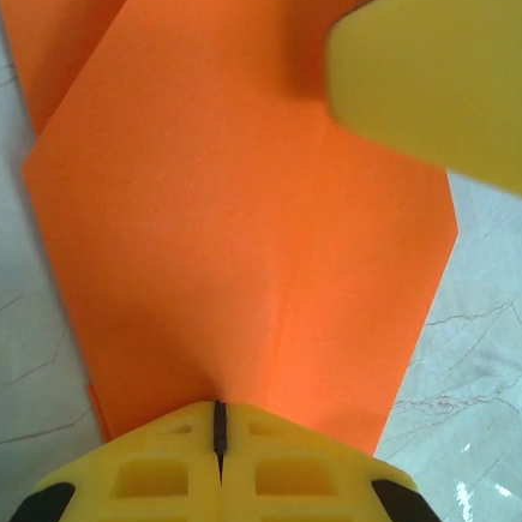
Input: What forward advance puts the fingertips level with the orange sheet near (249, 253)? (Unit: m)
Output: 0.011
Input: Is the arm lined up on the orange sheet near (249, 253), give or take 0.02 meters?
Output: No.
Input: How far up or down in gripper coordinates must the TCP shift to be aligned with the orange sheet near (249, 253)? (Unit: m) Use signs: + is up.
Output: 0.033
